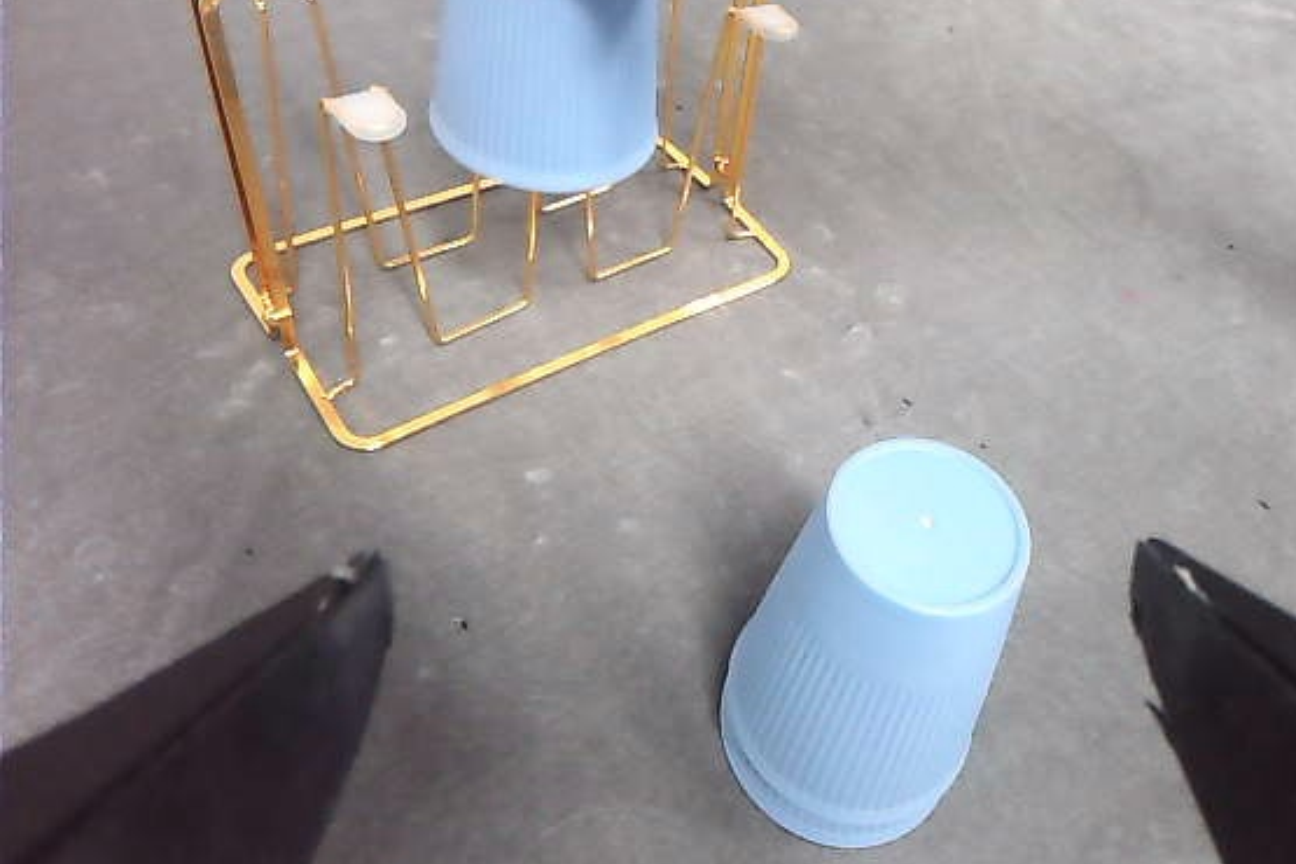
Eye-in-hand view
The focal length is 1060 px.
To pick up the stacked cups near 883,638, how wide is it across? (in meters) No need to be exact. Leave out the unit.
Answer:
0.07
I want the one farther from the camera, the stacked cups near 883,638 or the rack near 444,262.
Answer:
rack
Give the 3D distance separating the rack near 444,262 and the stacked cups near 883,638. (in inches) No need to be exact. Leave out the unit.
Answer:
12
